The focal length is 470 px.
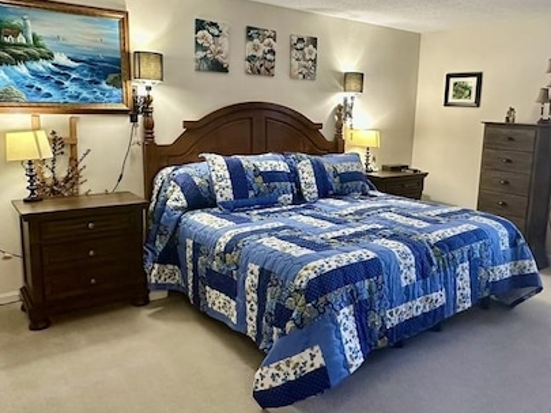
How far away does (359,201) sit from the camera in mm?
3789

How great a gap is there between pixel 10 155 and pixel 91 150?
0.59 m

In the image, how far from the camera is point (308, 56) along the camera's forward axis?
447 centimetres

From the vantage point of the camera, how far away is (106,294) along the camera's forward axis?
3.30 m

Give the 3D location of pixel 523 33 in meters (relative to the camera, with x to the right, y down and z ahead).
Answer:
(2.43, -1.70, 4.24)

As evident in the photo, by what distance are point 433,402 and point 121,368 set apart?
5.35 feet

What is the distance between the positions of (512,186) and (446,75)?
1.64m

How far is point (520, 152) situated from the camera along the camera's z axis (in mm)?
3954

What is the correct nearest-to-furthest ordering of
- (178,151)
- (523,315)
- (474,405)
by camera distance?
(474,405), (523,315), (178,151)

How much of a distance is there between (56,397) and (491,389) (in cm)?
215

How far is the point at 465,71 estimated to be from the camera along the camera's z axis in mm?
4809

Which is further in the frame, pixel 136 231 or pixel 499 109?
pixel 499 109

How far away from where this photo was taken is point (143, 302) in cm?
343

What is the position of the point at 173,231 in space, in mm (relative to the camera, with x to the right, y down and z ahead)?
(-692, 170, 3359)

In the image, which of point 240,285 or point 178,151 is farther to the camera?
point 178,151

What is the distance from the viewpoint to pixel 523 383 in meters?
2.37

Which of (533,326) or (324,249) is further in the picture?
(533,326)

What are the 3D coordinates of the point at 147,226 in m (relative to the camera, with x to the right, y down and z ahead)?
(-0.97, 0.15, 3.75)

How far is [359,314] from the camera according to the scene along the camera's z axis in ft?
7.67

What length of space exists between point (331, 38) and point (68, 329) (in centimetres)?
340

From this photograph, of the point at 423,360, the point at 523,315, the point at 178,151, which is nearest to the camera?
the point at 423,360

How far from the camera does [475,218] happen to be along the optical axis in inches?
125

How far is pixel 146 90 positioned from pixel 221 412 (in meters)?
2.49
